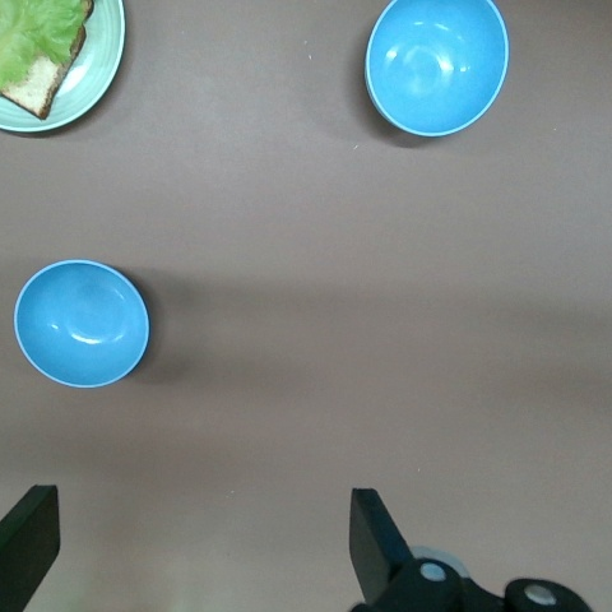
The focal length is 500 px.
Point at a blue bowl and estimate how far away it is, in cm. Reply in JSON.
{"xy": [436, 60], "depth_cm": 49.6}
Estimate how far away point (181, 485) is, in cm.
60.8
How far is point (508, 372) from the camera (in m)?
0.591
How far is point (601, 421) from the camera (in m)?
0.613
